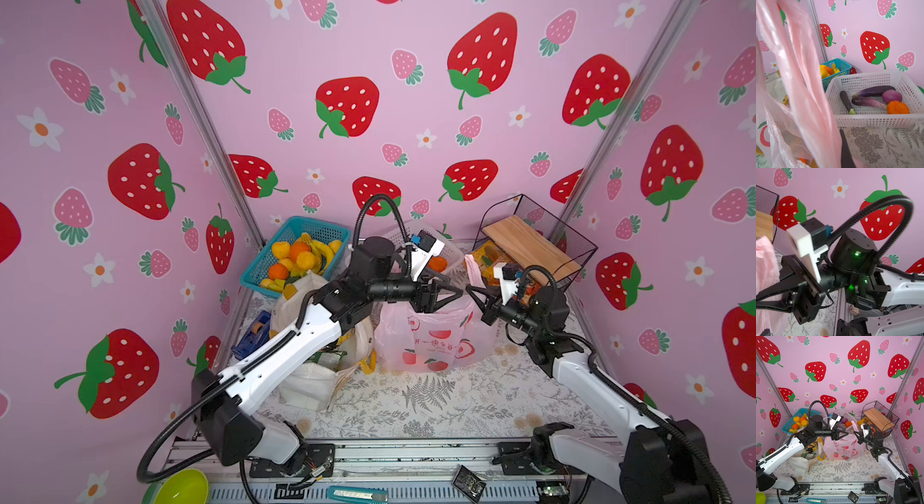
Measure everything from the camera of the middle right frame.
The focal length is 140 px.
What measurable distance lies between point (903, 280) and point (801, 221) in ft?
1.540

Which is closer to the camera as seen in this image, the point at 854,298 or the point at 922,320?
the point at 854,298

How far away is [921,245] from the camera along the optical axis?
2.077 feet

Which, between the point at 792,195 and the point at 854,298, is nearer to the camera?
the point at 854,298

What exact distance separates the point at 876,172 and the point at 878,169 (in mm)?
10

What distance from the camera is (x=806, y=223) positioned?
0.172 m

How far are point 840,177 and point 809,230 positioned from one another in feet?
1.400

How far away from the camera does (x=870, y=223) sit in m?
0.598

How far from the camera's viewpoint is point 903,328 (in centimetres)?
39.6

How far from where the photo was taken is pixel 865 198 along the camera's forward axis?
0.552 m

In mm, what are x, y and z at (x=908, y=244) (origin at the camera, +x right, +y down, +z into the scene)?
(268, -28, 634)

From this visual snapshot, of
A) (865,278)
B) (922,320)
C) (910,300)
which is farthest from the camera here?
(922,320)

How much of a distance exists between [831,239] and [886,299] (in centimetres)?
17.7

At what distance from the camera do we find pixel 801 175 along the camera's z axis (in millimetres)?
521

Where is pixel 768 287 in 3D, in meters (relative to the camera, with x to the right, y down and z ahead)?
(-0.102, 0.048, 0.173)

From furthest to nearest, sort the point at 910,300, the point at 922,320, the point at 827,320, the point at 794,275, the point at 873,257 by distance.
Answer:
the point at 827,320 → the point at 922,320 → the point at 910,300 → the point at 873,257 → the point at 794,275

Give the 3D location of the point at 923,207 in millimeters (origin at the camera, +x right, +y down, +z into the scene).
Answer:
(285, -145, 563)

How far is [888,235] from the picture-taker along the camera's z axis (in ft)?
2.026

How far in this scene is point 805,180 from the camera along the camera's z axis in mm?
528

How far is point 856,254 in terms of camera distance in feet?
0.776

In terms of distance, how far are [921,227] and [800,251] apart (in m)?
0.563

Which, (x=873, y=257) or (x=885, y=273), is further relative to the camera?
(x=885, y=273)

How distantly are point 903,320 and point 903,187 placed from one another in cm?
40.3
